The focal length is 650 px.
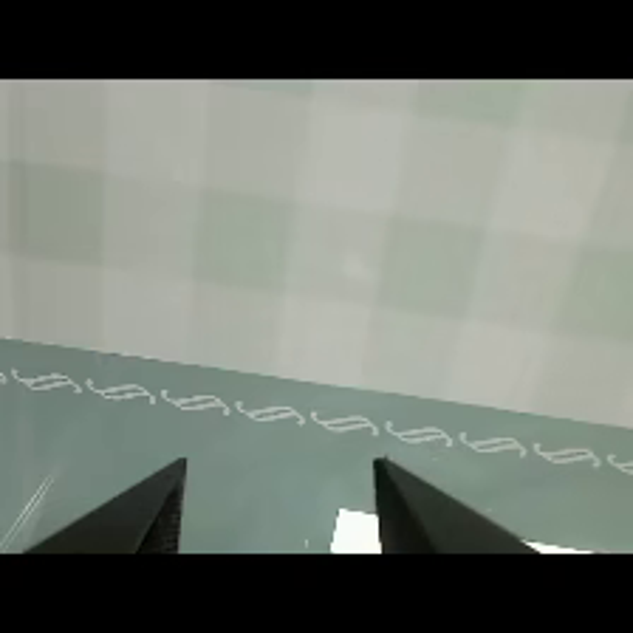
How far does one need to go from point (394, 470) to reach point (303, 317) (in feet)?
0.428

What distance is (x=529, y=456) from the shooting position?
1.057 ft

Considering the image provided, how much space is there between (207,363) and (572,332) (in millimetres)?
171

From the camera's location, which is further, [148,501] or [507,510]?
[507,510]

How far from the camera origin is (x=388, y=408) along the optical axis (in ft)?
1.037

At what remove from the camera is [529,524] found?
334 mm

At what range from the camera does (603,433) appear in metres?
0.317

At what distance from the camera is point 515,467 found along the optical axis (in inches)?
12.78

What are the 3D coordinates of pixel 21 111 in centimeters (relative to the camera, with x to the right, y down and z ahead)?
(-10.6, -10.1, 27.3)

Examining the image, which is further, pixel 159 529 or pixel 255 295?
pixel 255 295

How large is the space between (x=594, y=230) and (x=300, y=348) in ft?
0.455

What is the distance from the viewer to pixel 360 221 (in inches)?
11.19

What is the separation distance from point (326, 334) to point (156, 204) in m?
0.097

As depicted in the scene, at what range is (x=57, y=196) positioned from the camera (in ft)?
0.938

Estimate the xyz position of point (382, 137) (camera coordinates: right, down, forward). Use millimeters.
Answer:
(45, -90, 270)

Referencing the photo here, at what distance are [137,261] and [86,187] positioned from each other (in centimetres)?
3.8

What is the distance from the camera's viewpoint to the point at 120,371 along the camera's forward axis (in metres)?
0.317

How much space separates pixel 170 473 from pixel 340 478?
0.547 feet

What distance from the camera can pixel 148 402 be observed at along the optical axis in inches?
12.67

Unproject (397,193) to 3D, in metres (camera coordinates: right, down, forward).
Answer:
(0.053, -0.068, 0.279)
